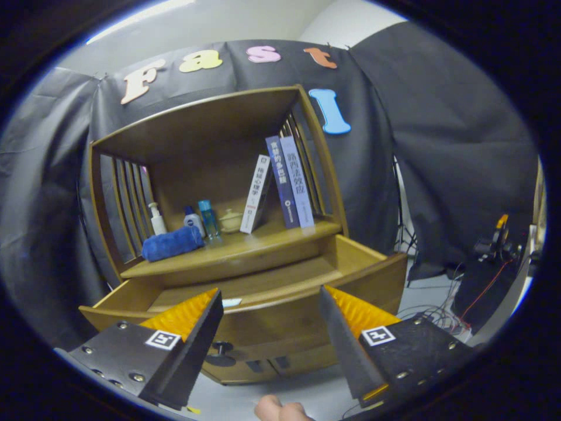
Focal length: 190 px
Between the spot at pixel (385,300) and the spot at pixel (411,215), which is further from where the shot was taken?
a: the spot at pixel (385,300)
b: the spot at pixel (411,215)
b
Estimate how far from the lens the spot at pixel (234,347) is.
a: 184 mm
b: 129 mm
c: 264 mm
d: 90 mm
a
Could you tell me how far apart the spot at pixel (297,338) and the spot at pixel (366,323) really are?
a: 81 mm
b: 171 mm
b
